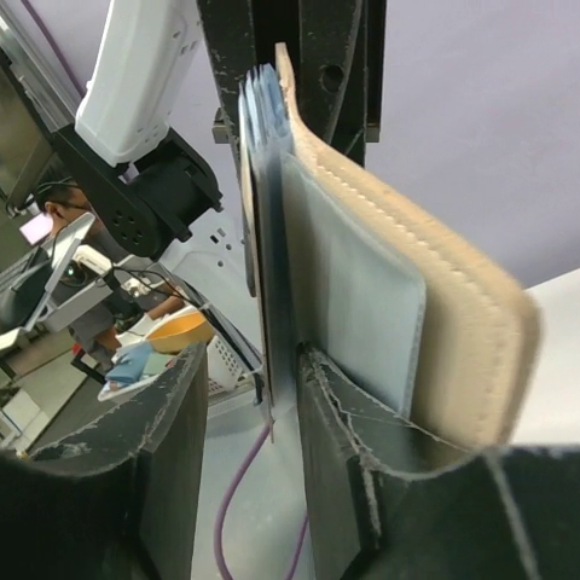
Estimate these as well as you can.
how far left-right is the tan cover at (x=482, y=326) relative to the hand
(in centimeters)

3.7 cm to the right.

